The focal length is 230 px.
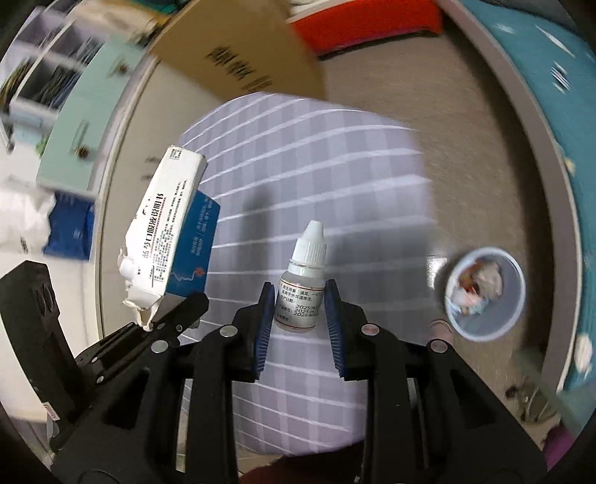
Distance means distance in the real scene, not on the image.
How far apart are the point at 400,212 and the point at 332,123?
4.52 inches

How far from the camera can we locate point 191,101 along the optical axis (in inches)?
33.86

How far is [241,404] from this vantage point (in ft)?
0.732

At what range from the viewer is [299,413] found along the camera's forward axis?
18.5 centimetres

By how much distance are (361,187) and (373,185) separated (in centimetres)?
1.2

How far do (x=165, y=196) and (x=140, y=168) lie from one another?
2.499 feet

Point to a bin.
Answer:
(514, 294)

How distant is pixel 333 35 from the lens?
0.900 meters

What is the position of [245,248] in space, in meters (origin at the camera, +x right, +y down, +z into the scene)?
(-0.060, 0.020, 0.249)

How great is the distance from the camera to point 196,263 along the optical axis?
6.63 inches

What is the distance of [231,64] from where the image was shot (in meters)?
0.775

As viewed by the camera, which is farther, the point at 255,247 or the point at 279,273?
the point at 255,247

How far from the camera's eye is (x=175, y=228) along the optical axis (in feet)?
0.393

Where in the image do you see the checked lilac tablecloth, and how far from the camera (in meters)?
(298, 149), 0.232 meters

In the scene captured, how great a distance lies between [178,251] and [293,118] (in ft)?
0.627

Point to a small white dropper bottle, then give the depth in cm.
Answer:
(303, 283), 11.4 cm

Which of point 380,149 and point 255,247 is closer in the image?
point 380,149

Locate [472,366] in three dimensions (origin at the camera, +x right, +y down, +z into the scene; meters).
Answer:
(0.653, 0.518, 0.566)

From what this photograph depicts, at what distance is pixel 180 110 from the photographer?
2.664ft

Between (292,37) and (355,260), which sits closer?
(355,260)
